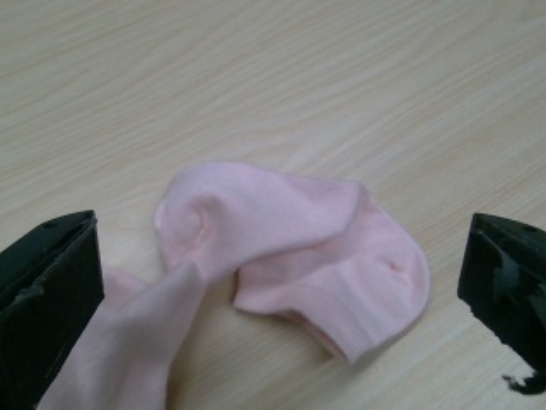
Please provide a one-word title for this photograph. Socks
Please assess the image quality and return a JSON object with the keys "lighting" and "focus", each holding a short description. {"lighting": "soft and somewhat dim", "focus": "slightly soft"}
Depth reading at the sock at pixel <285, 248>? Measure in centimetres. 19.1 cm
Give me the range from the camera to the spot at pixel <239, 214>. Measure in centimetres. 19.1 cm
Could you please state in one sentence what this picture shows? The picture shows pale pink socks lying on a light wood-grain surface, with two dark gripper fingers visible at the left and right edges.
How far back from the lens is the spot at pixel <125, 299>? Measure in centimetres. 18.4 cm
